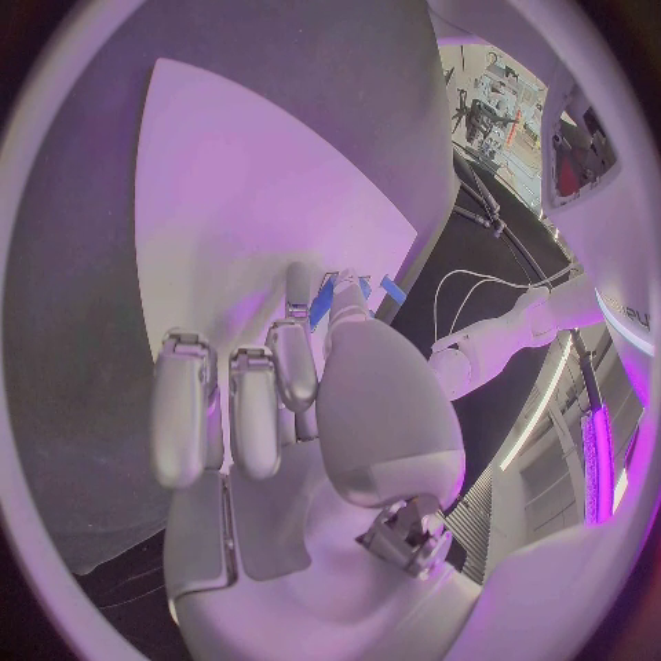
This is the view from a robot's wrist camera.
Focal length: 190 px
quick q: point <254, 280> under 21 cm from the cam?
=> Yep
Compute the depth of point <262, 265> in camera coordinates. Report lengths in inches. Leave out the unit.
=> 4.1
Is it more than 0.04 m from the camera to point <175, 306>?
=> Yep
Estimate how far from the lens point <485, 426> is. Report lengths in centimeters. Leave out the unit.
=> 77.2
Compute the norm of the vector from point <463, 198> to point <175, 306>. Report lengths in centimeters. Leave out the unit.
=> 92.2
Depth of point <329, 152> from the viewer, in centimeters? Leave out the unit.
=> 9.3
